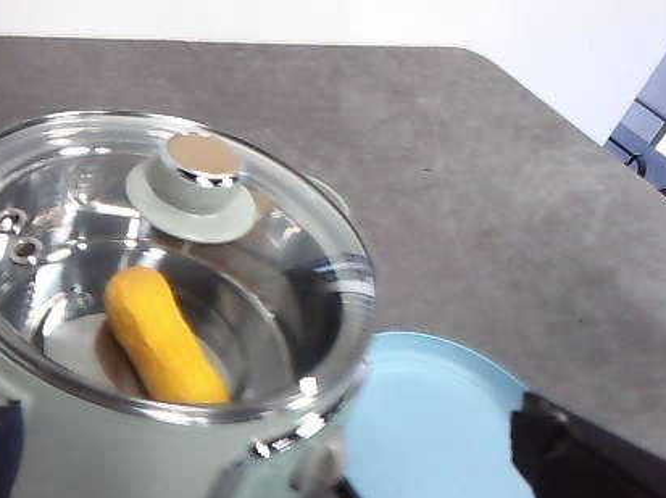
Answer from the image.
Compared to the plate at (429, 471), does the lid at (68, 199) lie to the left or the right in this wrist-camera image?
left
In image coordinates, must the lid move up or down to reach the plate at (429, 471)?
down
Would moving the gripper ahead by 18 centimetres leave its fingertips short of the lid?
yes
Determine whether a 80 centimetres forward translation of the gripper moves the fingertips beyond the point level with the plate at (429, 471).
yes
